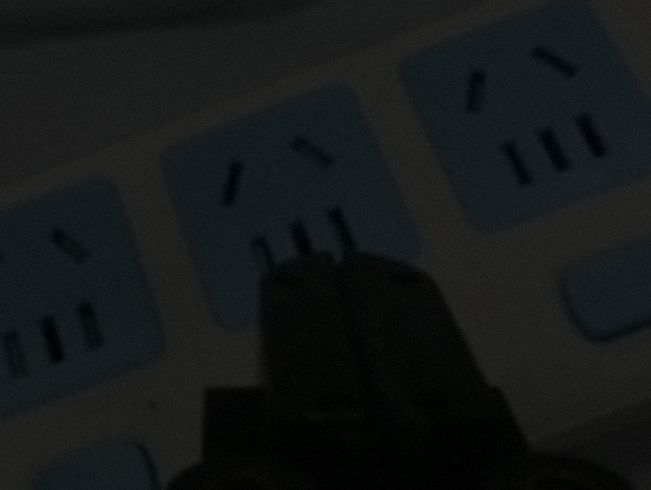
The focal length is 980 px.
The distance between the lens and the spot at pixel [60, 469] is 14.1 cm.
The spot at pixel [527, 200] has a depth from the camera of 15.3 cm.
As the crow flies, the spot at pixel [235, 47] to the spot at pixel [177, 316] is 7.5 cm.
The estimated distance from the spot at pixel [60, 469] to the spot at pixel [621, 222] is 9.2 cm.
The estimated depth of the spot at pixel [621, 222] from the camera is 15.1 cm.
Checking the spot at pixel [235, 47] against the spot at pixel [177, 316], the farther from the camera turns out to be the spot at pixel [235, 47].
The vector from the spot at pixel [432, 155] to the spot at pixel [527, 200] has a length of 1.6 cm.
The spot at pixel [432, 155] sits 15.8 cm from the camera.
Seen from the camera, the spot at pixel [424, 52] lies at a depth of 16.5 cm.
